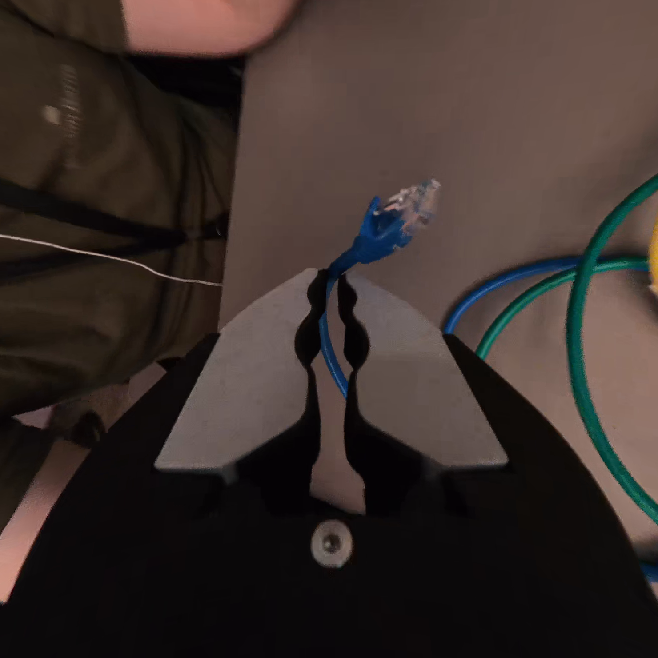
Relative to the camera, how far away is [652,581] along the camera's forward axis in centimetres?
18.5

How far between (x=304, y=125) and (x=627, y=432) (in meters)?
0.29

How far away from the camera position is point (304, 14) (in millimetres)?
269

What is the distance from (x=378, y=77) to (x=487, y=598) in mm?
292

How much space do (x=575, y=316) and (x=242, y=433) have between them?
162 millimetres

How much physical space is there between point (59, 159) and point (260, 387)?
0.968 ft

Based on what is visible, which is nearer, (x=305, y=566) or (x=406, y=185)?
(x=305, y=566)

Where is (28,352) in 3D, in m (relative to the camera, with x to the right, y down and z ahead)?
(-0.231, 0.016, 0.285)

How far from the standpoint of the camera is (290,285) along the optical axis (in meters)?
0.12

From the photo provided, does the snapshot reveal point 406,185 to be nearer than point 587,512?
No

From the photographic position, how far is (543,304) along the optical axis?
0.20m

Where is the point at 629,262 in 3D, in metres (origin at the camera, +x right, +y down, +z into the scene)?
(0.151, -0.034, 0.174)

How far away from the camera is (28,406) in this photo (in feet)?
1.01

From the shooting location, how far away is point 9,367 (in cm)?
28.1

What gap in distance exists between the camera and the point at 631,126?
175mm

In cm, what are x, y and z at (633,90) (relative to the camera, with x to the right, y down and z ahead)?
(16.1, -12.6, 17.3)

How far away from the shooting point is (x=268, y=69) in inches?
11.47

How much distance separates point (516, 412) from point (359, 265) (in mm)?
198

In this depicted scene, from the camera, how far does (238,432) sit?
0.07 metres

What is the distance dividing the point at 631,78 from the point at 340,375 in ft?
0.78
